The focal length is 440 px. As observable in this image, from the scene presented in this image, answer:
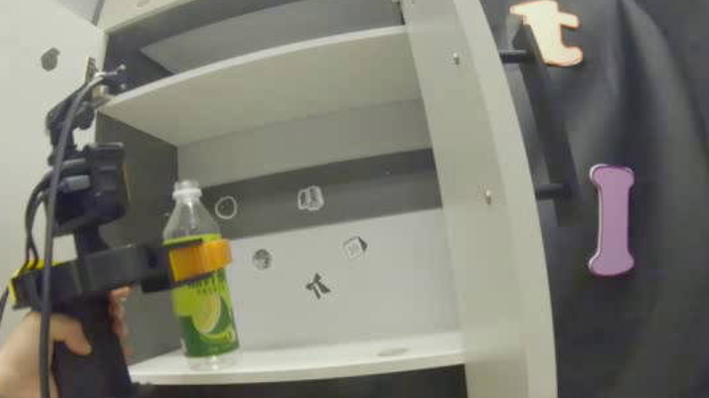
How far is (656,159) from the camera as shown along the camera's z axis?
0.883 m

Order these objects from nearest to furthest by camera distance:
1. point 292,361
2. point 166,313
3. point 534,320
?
point 534,320, point 292,361, point 166,313

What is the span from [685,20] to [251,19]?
1071 mm

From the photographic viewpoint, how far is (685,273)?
820 millimetres

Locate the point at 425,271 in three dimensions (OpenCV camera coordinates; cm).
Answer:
(12.2, 13.9, 70.8)

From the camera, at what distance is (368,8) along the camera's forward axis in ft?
2.232

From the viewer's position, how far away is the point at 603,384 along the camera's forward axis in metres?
0.846

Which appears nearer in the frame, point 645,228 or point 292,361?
point 292,361

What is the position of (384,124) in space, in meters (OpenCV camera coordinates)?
(0.052, -0.155, 0.756)

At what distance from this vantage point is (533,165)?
3.139 ft

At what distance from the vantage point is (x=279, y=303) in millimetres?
744

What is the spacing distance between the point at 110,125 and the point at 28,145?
0.196m

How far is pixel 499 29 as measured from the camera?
41.42 inches

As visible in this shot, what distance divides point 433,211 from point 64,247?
0.579 meters

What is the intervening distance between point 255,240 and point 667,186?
0.984m

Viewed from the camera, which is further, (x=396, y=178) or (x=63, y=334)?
(x=396, y=178)

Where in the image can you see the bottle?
[201, 277]

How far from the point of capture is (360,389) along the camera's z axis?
27.93 inches
